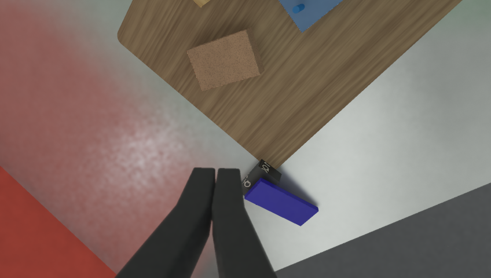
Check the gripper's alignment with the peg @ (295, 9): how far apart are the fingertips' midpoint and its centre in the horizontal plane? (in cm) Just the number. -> 5
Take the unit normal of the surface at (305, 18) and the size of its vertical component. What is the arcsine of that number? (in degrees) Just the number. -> 90
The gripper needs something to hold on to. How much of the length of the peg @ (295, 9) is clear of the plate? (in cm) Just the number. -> 5
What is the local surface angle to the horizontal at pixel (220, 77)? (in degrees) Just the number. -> 0
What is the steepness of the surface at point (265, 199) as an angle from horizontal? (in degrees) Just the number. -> 16
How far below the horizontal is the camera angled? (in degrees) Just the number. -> 59
